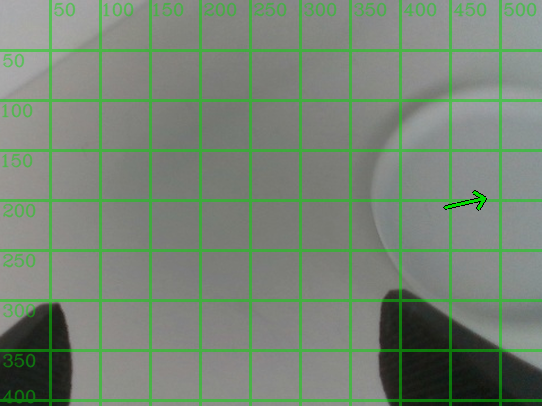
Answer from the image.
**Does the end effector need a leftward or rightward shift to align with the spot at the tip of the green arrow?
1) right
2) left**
1

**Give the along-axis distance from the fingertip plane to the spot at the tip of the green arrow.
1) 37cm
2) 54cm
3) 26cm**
3

